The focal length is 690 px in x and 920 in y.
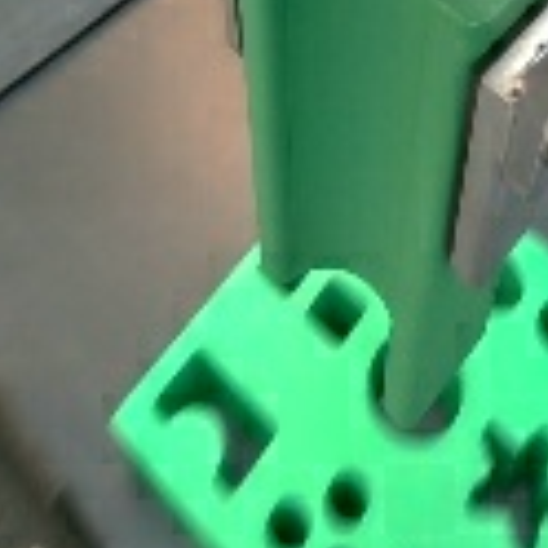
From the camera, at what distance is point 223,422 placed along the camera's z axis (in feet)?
1.41

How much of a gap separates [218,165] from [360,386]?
20.1cm

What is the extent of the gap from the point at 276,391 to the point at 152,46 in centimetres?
29.9

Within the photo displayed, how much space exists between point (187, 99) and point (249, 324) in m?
0.21

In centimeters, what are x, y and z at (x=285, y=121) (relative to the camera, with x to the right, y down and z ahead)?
(0.3, -2.7, 16.3)

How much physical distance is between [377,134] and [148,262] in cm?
35.8

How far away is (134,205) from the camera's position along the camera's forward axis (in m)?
0.51

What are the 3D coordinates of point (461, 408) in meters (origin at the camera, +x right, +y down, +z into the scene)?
(0.103, 0.055, 0.372)

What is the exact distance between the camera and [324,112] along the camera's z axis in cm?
15.7

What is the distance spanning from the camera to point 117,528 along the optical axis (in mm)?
410

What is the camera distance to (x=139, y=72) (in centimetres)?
57.4

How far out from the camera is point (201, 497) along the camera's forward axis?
361 mm

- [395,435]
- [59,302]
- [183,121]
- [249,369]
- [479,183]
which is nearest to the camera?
[479,183]

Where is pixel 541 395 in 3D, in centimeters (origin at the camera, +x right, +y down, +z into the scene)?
(14.8, 5.1, 37.0)

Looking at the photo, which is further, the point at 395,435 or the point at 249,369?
the point at 249,369

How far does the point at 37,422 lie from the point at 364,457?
210 millimetres

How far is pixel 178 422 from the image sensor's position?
0.38 m

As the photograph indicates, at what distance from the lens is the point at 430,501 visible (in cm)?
35.0

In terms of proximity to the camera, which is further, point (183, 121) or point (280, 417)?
point (183, 121)

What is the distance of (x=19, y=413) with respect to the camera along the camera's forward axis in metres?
0.45

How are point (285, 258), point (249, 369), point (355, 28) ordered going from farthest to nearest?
point (249, 369)
point (285, 258)
point (355, 28)

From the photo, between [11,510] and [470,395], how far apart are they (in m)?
0.27

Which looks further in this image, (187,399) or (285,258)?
(187,399)
